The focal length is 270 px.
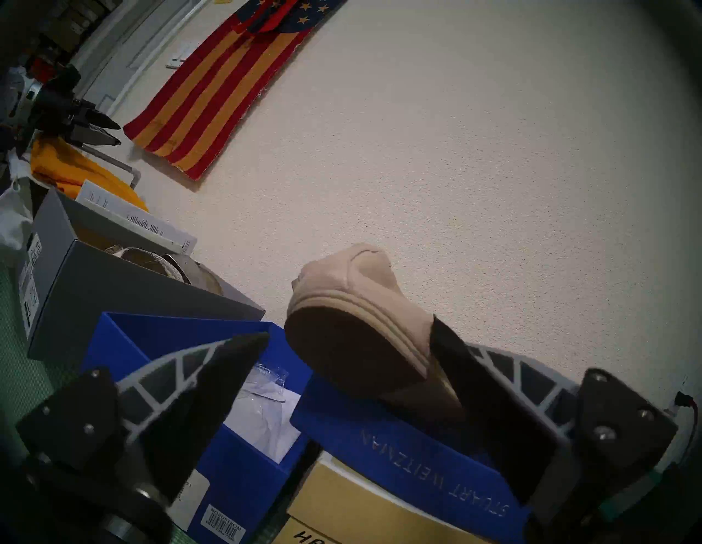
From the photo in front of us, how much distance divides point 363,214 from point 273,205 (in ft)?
0.615

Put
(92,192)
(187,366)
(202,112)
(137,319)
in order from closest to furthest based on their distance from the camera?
(187,366) < (137,319) < (92,192) < (202,112)

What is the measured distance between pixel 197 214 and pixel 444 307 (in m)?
0.551

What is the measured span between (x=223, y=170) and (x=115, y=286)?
45.7 centimetres

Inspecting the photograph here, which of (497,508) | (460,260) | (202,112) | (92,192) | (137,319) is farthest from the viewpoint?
(202,112)

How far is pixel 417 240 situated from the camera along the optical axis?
0.477m

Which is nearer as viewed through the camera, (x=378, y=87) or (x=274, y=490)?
(x=274, y=490)

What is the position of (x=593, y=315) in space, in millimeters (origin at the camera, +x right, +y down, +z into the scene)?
(428, 86, 397)

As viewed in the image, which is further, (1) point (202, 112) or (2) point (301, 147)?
(1) point (202, 112)

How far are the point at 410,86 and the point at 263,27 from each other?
1.503 feet

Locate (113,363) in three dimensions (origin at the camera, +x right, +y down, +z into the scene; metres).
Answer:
(-0.142, 0.060, 0.139)

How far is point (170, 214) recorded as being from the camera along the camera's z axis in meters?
0.588

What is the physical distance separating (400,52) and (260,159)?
407 mm

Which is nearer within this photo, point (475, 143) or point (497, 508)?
point (497, 508)

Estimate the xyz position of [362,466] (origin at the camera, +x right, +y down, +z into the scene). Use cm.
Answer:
(0.8, 9.7, 11.9)

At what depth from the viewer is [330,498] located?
109 millimetres

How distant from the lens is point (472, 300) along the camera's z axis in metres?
0.442

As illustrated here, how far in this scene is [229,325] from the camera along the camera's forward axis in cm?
30.9

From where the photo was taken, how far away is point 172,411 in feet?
0.200

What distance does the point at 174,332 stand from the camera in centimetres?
22.2

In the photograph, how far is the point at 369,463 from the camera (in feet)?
0.390

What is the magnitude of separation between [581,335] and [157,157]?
101.0cm

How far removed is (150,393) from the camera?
0.201 ft
